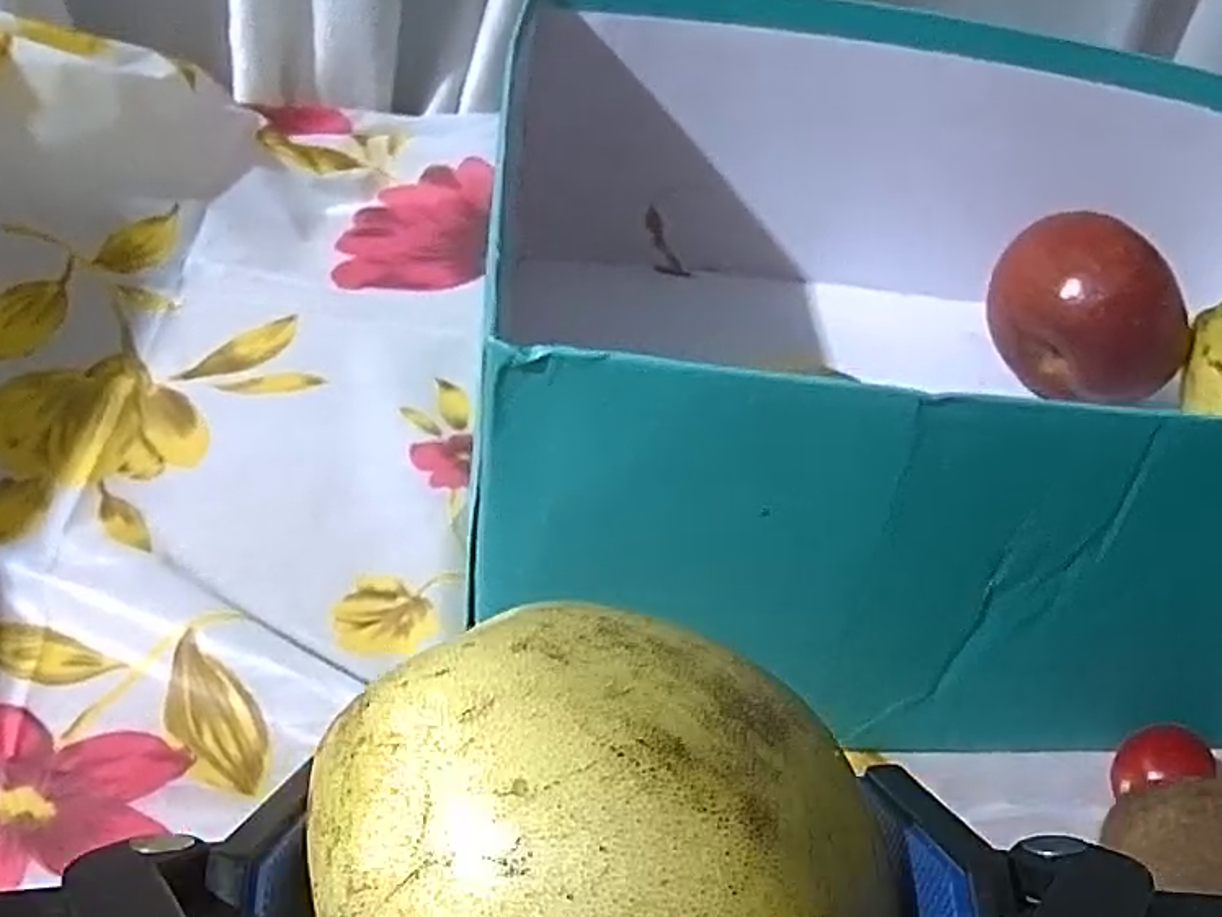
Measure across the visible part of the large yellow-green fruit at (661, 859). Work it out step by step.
Actual size: about 5.5 cm
Edge pixels: (307, 859), (894, 859)
Size in the image = 894 - 307 = 587 px
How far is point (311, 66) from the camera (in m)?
0.471
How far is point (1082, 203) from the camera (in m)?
0.411
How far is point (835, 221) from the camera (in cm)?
41.9
